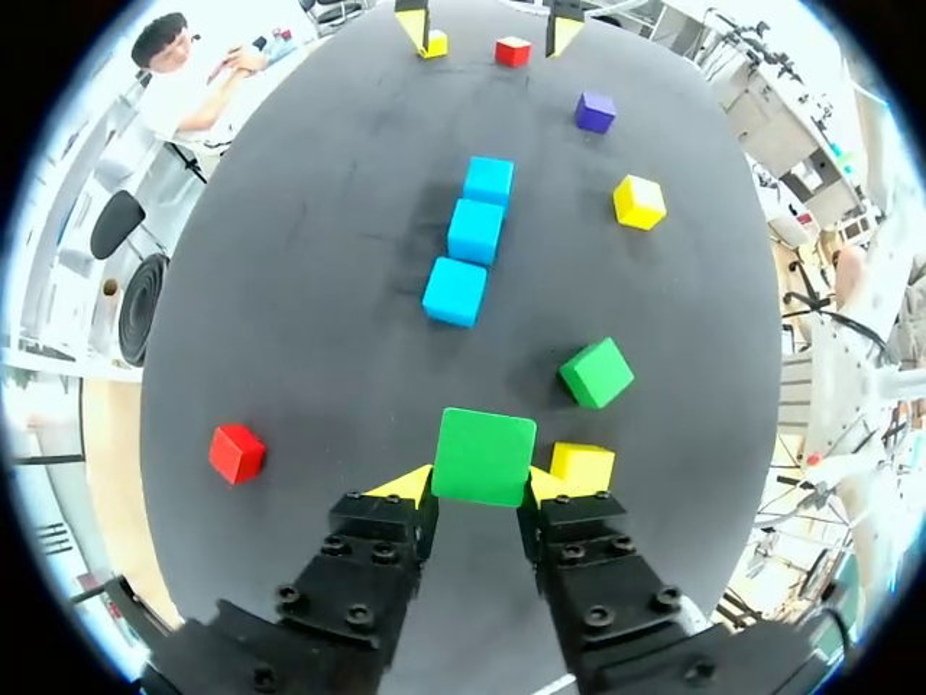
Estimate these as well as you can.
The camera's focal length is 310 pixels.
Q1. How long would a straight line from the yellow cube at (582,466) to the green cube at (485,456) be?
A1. 0.09 m

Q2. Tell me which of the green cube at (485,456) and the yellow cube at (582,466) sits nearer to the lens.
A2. the green cube

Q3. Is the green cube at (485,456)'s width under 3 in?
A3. yes

